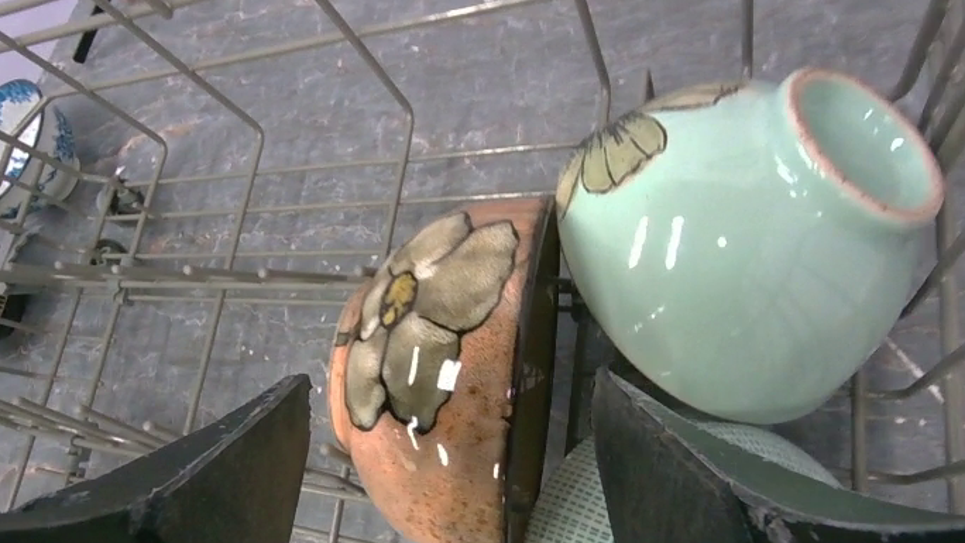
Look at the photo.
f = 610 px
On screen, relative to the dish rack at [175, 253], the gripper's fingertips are lower.
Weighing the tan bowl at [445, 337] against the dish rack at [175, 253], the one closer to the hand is the tan bowl.
